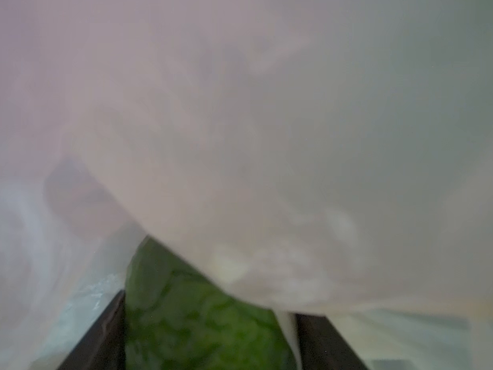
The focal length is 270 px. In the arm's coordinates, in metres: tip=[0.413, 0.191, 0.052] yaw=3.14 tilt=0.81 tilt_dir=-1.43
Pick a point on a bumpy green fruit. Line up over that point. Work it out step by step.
Bumpy green fruit: pixel (193, 355)
Spot straight below the gripper: (204, 306)
Gap right in the image ≈ 0.000 m
Gap up in the image ≈ -0.007 m
Image right, in the arm's axes = (cos(yaw), sin(yaw)) = (cos(3.14), sin(3.14)) = (-1.000, 0.002)
Image up, in the arm's axes = (-sin(yaw), cos(yaw)) = (-0.002, -1.000)
Move = gap right × image right + gap up × image up = 0.000 × (-1.000, 0.002) + (-0.007) × (-0.002, -1.000) = (0.000, 0.007) m
Target = tip + move = (0.413, 0.191) + (0.000, 0.007) = (0.413, 0.198) m
Distance to move = √(0.000² + 0.007²) = 0.007 m
Lined up to begin with (within 0.02 m)? 0.007 < 0.02, so yes
